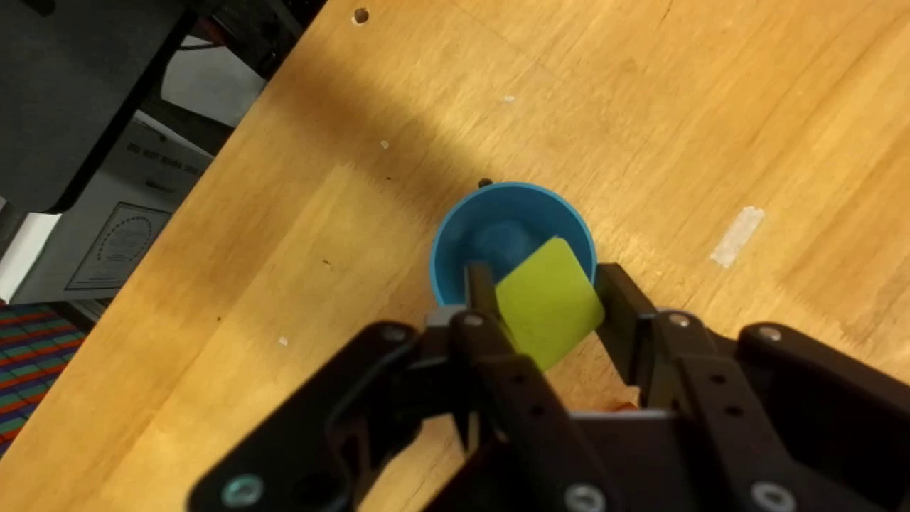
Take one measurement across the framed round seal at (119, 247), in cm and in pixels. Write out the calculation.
True span: about 16.7 cm
Opposite edges: (95, 288), (144, 208)
Apparent span = sqrt((144 - 95)^2 + (288 - 208)^2) = 94 px
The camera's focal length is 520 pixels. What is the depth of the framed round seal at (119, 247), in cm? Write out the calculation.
Distance = focal length * true span / apparent span = 520 * 16.7 / 94 = 92.4 cm
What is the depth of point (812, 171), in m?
0.309
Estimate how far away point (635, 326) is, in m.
0.137
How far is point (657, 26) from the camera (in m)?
0.318
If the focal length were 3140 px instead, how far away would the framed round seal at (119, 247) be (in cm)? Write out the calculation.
Distance = focal length * true span / apparent span = 3140 * 16.7 / 94 = 557.9 cm
